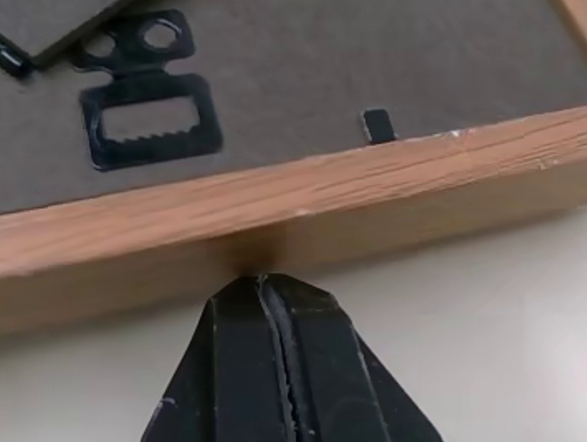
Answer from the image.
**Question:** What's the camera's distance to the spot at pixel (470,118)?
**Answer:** About 11.0 centimetres.

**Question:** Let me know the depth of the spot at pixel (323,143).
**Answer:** That's 10.2 centimetres.

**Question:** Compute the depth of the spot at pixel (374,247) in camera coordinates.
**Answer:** The camera is 10.9 centimetres from the spot at pixel (374,247).

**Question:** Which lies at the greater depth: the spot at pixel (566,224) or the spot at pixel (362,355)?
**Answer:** It would be the spot at pixel (566,224).

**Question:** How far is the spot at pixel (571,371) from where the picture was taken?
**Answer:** Roughly 12.2 centimetres.

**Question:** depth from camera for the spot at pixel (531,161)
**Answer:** Close to 10.5 centimetres.

